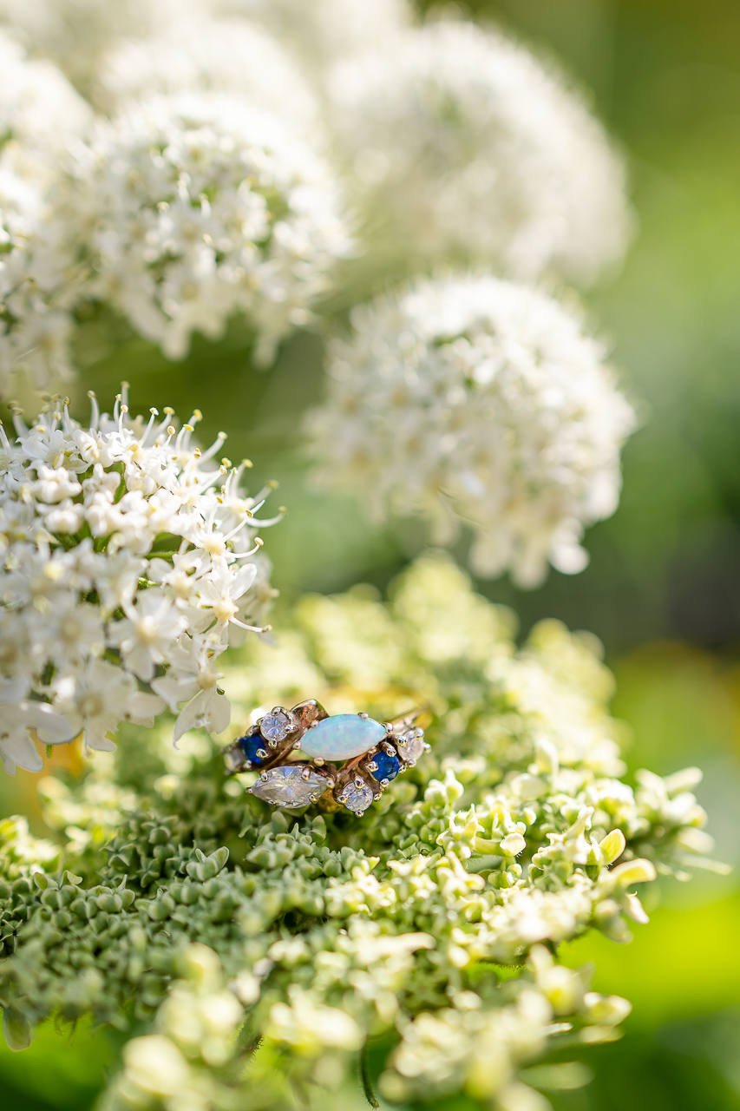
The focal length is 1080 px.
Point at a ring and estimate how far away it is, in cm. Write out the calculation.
Pixel: (321, 757)
Edge pixels: (225, 761), (428, 750)
Apparent size = √((428 − 225)² + (761 − 750)²) = 203 px
Real size ≈ 2.0 cm
Depth = focal length × real size ÷ apparent size = 1080 × 2.0 ÷ 203 = 10.6 cm
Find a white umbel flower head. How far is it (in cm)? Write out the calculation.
Pixel: (478, 421)
Edge pixels: (336, 341), (616, 506)
Apparent size = √((616 − 336)² + (506 − 341)²) = 325 px
Real size ≈ 4.4 cm
Depth = focal length × real size ÷ apparent size = 1080 × 4.4 ÷ 325 = 14.6 cm
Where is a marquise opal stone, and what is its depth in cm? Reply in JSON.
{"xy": [341, 737], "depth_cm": 10.7}
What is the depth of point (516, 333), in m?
0.145
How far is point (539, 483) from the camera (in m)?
0.145
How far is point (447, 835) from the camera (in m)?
0.103
